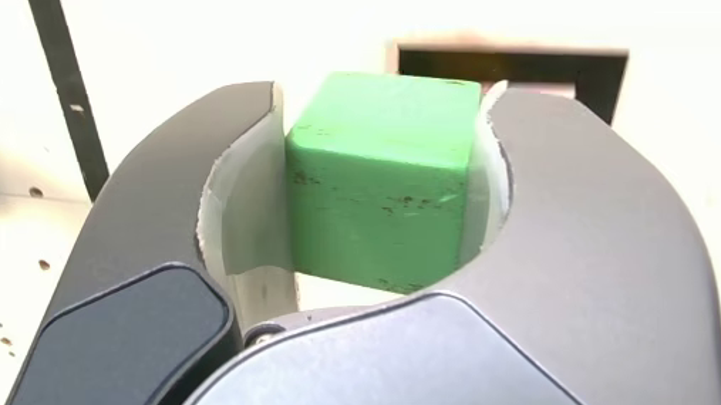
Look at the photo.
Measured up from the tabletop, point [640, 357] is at twenty-one centimetres.
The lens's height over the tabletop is twenty-five centimetres.
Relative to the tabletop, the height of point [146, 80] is zero centimetres.
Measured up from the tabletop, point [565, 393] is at twenty-one centimetres.
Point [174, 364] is twenty-one centimetres above the tabletop.
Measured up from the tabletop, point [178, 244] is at twenty centimetres.
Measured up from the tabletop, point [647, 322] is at twenty centimetres.
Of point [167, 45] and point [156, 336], point [156, 336] is higher.
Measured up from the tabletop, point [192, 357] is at twenty-one centimetres.
